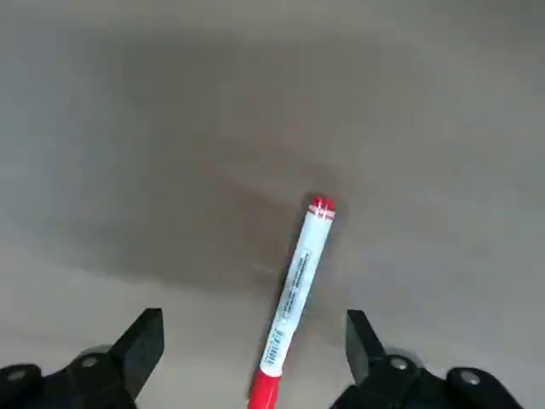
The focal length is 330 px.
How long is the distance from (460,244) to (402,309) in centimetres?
5.2

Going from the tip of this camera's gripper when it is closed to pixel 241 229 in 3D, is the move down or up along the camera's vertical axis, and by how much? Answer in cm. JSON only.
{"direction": "up", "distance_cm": 3.9}

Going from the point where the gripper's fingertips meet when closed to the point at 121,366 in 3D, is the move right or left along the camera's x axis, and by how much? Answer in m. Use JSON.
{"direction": "left", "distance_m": 0.041}

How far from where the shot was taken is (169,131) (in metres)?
0.17

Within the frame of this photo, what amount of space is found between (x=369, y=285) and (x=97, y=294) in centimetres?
15.7

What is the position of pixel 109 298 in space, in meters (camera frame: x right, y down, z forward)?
(-0.094, 0.051, 0.187)

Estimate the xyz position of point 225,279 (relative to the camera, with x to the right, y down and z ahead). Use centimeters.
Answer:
(-2.8, 4.0, 19.0)

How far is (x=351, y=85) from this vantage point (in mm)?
177

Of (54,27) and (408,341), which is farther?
(408,341)

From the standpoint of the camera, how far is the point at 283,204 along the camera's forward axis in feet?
0.61

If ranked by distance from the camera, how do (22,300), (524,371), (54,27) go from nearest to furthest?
(54,27), (22,300), (524,371)

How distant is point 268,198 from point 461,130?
0.12 metres

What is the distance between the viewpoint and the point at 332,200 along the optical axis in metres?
0.18

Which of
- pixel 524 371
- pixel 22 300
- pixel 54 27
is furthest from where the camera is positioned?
pixel 524 371

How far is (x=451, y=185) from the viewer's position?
19.0 centimetres

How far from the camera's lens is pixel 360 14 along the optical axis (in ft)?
0.56

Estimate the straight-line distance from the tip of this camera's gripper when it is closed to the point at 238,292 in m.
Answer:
0.04

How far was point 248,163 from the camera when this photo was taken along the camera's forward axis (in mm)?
180

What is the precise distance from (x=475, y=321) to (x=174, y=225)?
193 mm

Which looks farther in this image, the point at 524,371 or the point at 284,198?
the point at 524,371

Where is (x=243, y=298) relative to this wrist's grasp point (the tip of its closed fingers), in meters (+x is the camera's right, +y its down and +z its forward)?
(-0.010, 0.001, 0.036)

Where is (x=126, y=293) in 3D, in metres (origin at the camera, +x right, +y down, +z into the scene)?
(-0.084, 0.048, 0.187)

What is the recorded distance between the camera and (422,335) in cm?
20.4

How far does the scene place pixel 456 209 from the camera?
0.19 meters

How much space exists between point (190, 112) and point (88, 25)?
0.06m
